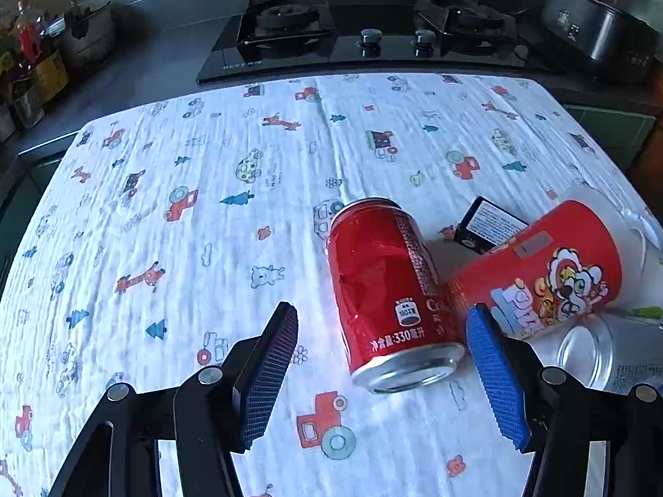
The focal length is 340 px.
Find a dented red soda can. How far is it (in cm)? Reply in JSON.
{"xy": [391, 291], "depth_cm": 17.0}
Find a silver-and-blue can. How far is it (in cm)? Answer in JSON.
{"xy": [632, 360], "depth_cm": 14.5}
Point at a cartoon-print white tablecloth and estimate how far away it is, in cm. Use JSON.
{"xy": [189, 253], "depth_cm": 24.5}
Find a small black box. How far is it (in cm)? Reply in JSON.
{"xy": [490, 223], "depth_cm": 26.2}
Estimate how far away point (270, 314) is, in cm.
22.0
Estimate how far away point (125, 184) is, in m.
0.292
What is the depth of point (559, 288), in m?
0.167
